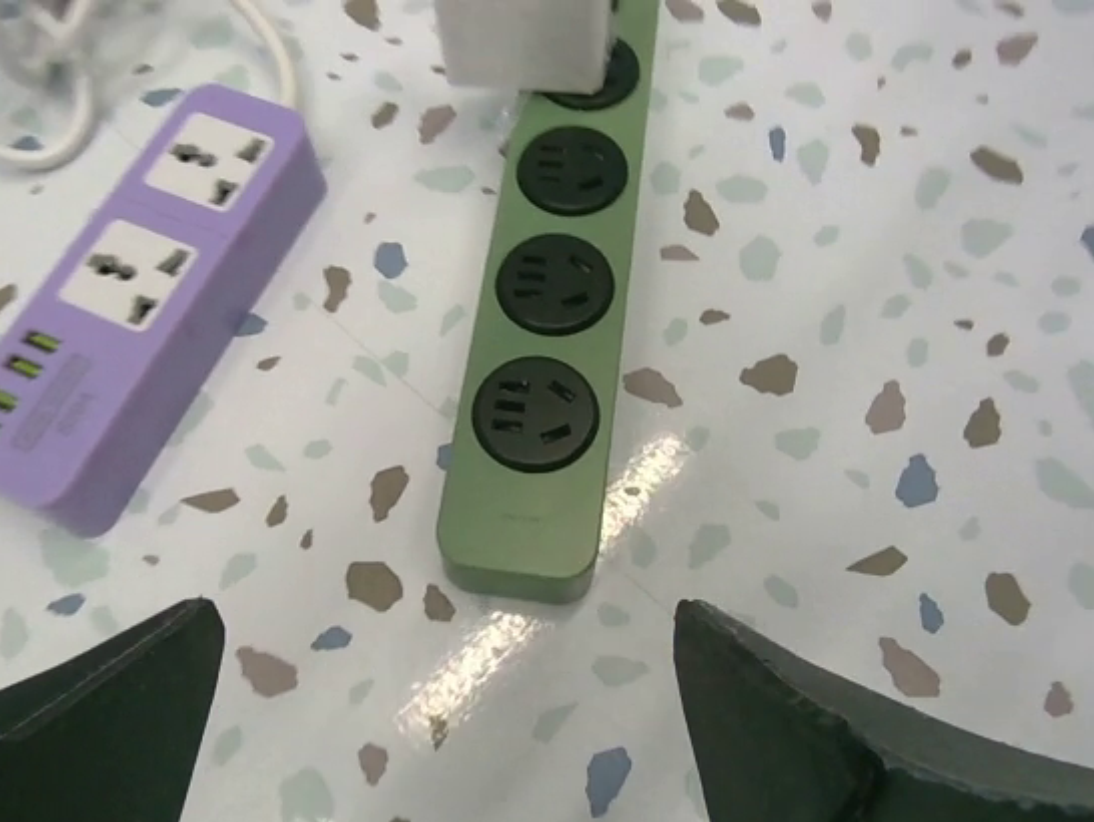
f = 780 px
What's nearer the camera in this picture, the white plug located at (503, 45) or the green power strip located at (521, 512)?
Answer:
green power strip
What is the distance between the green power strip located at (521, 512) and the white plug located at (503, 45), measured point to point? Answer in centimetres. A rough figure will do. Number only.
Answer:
15
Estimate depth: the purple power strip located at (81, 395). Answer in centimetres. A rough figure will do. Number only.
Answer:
23
